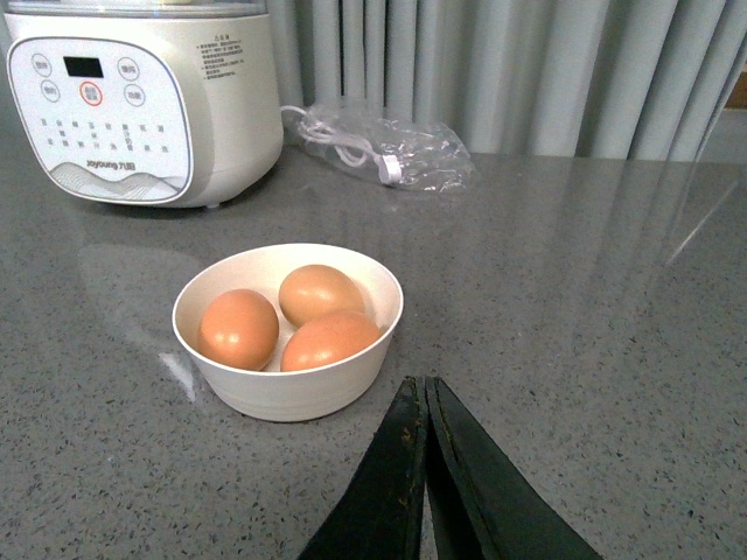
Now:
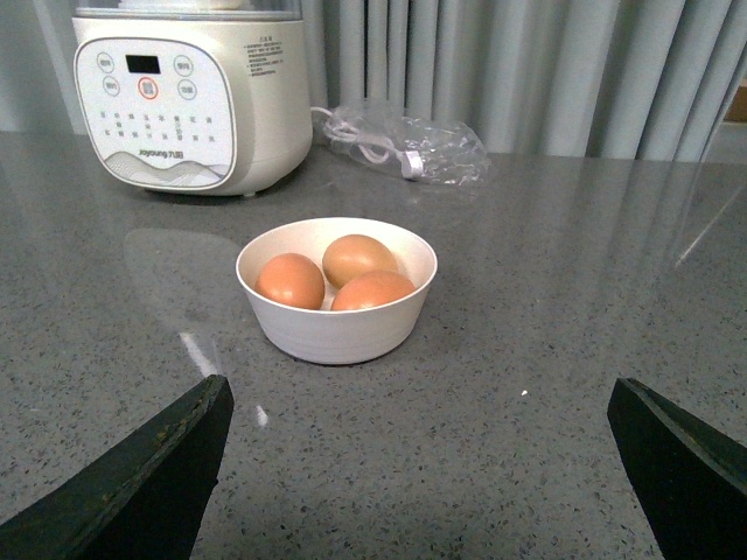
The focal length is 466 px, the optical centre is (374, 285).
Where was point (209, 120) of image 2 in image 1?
[161, 129]
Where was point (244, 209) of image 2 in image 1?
[205, 223]
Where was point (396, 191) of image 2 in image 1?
[374, 198]
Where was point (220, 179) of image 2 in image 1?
[176, 192]
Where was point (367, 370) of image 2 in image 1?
[323, 427]
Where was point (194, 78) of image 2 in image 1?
[141, 83]
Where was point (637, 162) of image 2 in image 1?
[629, 163]
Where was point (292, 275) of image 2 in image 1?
[239, 319]
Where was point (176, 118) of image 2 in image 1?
[125, 126]
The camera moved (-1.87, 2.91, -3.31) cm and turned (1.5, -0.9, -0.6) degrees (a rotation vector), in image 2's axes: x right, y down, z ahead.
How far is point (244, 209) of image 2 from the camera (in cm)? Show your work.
Same point in image 1: (205, 223)
Lens distortion: small
Corrected for the turn = (205, 223) rotated by (-1.5, 0.9, 0.6) degrees = (214, 234)
Parallax in x = 214 - 244 = -30 px
Pixels from centre = 214 - 374 = -160 px
Depth = (focal length * move right - pixels from centre * move ahead) / parallax = (466 * (-1.87) - (-160) * (-3.31)) / (-30) = (-871.42 - 529.6) / (-30) = -1401.02 / (-30) = 46.7 cm
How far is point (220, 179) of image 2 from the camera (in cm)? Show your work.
Same point in image 1: (176, 192)
Lens distortion: small
Corrected for the turn = (176, 192) rotated by (-1.5, 0.9, 0.6) degrees = (186, 203)
Parallax in x = 186 - 220 = -34 px
Pixels from centre = 186 - 374 = -188 px
Depth = (focal length * move right - pixels from centre * move ahead) / parallax = (466 * (-1.87) - (-188) * (-3.31)) / (-34) = (-871.42 - 622.28) / (-34) = -1493.7 / (-34) = 43.9 cm
